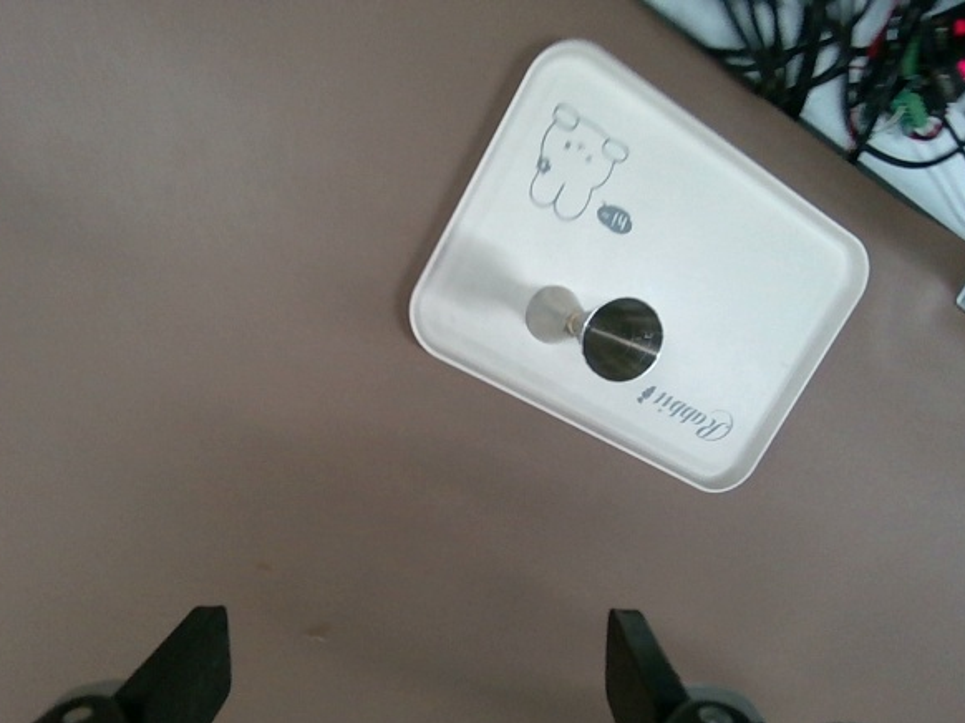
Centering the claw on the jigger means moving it 0.098 m right and 0.085 m up.
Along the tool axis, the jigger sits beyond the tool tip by 0.189 m.
